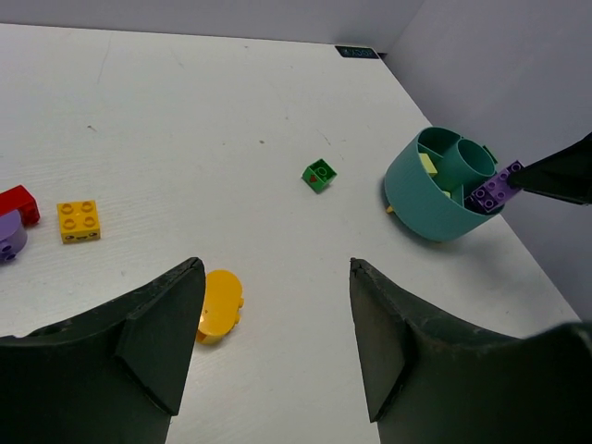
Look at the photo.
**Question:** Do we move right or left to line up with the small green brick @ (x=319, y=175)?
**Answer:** right

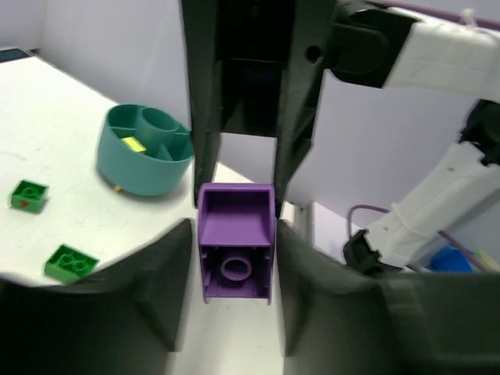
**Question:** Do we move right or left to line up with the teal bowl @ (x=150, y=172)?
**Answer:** left

